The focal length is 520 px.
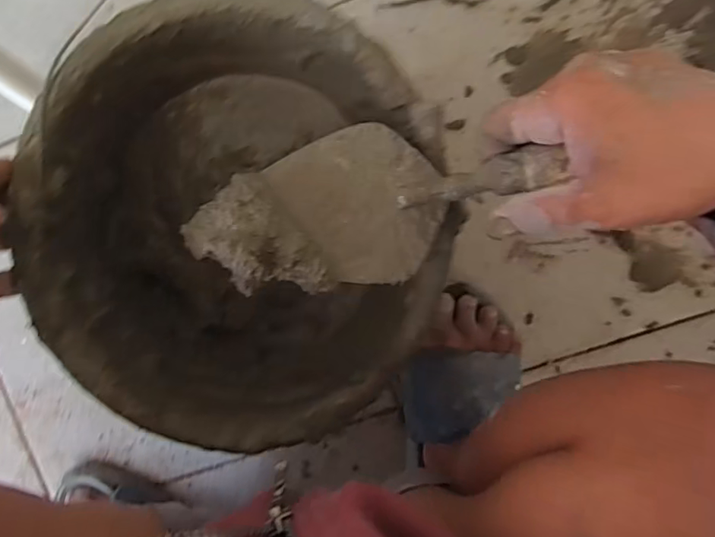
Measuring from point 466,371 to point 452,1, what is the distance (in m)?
0.346

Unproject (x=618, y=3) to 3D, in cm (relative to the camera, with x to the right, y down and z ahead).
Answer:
(23.2, -24.7, 51.0)

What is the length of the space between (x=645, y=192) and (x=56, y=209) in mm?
303

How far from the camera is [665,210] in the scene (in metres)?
0.234

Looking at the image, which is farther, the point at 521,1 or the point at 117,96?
the point at 521,1

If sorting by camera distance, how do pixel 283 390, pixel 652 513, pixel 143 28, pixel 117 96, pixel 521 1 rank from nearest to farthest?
pixel 652 513 → pixel 143 28 → pixel 117 96 → pixel 283 390 → pixel 521 1

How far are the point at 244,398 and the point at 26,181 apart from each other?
0.201m

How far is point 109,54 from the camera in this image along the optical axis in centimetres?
27.7

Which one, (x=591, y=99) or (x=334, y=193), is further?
(x=334, y=193)

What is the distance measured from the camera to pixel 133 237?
43.1 centimetres

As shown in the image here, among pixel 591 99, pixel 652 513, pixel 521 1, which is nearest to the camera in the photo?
pixel 652 513

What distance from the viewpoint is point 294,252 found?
0.271 m

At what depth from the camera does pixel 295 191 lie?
0.290 m

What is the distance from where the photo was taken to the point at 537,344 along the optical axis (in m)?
0.564

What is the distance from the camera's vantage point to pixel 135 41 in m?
0.286

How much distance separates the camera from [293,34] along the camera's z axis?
32.2 cm

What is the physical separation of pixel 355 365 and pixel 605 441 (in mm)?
183

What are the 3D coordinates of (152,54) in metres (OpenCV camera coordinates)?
(-0.135, -0.140, 0.306)

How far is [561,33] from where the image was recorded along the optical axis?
1.680ft

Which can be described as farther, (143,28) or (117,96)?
(117,96)

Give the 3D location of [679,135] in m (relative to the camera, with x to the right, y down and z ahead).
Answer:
(0.120, -0.053, 0.222)

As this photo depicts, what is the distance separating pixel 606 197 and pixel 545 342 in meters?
0.350

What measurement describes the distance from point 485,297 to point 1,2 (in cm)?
56.3
